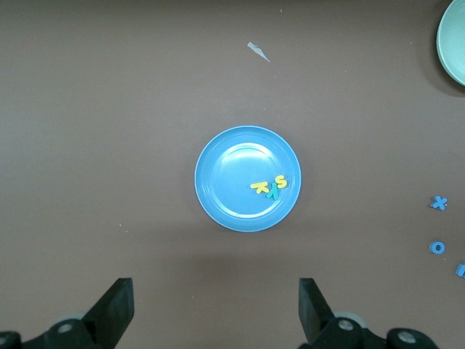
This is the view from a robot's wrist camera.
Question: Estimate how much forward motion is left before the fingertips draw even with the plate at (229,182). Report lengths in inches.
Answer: Around 15.0 inches.

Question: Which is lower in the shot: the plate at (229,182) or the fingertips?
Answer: The fingertips.

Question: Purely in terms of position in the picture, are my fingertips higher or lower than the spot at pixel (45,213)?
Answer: Lower.

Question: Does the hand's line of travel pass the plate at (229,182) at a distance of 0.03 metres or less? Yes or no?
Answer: Yes.

